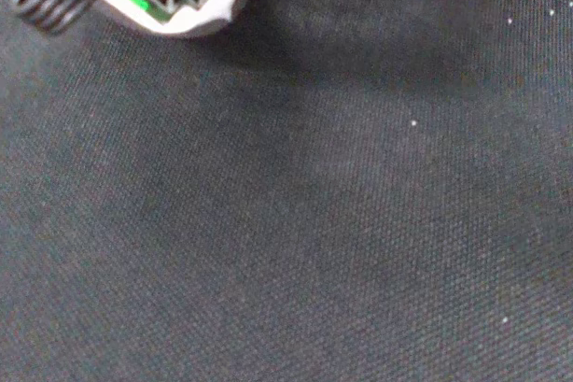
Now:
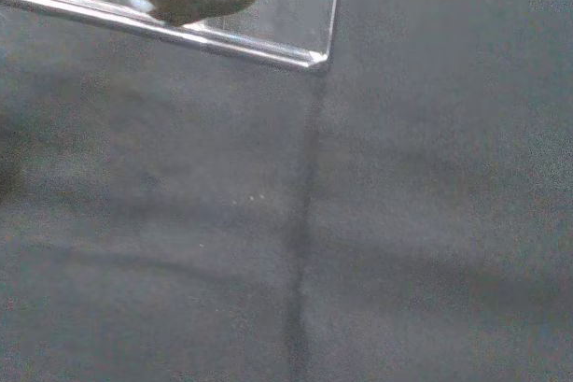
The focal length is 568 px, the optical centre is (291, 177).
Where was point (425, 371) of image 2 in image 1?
out of view
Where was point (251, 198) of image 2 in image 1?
[552, 0]
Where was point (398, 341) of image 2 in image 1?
out of view
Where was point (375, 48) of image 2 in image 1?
out of view
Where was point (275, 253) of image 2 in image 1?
out of view
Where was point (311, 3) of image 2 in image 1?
out of view
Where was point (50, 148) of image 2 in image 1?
out of view
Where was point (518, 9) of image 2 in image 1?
out of view
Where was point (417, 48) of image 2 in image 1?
out of view
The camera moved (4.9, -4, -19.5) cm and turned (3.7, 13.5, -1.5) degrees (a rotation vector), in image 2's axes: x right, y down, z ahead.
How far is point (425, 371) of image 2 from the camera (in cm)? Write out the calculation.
Match in image 1: out of view, so can't triangulate
Depth ≈ 29.1 cm
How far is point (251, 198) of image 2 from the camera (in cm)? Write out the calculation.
Match in image 1: (552, 0)
Lens distortion: small
With the camera's turn undone = (552, 0) rotated by (-3.7, -13.5, 1.5) degrees = (404, 56)
Shift in x = 404 - 251 = 153 px
Pixels from centre = 404 - 291 = 113 px
Depth = (focal length · move right - pixels from centre · move ahead) / shift = (568 · 4.9 - 113 · (-19.5)) / 153 = (2783.2 - (-2203.5)) / 153 = 4986.7 / 153 = 32.6 cm
